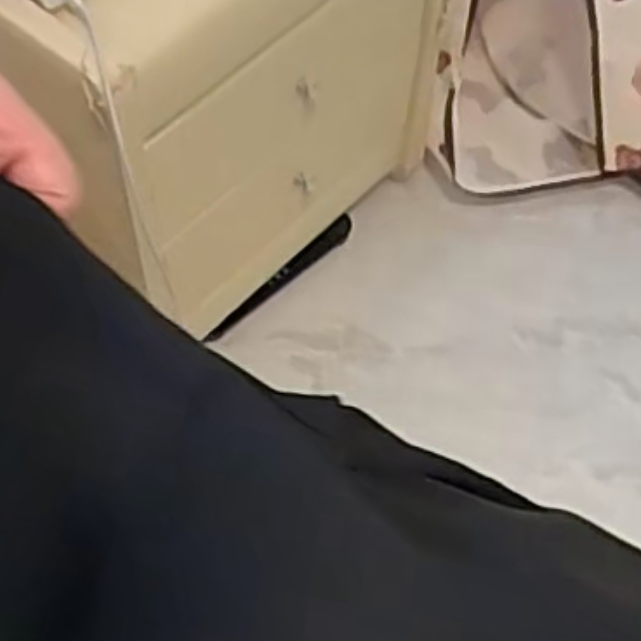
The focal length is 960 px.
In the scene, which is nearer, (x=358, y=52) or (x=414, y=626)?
(x=414, y=626)

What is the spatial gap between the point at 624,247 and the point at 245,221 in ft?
1.751

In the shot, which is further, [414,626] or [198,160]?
[198,160]

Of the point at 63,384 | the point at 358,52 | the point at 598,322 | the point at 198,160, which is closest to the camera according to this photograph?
the point at 63,384

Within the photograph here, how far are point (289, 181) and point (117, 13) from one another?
33.2 centimetres

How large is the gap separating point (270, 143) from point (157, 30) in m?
0.227

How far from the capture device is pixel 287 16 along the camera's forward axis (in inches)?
34.71

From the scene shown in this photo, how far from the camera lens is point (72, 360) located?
1.036ft

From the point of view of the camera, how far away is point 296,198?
3.624ft

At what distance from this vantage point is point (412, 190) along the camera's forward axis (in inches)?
52.43

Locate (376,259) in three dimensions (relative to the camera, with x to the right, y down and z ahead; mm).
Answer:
(70, -78, 1277)

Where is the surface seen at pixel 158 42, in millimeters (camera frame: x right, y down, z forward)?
(-132, -223, 783)

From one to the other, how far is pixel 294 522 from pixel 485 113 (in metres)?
1.121

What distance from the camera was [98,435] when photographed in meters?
0.315

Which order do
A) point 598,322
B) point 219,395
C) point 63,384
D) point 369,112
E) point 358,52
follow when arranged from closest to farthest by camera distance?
point 63,384
point 219,395
point 358,52
point 369,112
point 598,322

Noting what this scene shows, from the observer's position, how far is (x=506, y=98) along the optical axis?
137.4 cm

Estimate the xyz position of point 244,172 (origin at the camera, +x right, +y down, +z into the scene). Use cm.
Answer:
(-7.9, -14.8, 98.2)

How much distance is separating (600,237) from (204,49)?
665mm

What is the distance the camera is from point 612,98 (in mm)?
1250

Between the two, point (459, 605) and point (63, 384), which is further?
point (459, 605)

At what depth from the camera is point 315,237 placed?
1186mm

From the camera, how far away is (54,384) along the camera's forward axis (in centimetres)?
30.9

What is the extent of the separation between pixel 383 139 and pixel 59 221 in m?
0.876
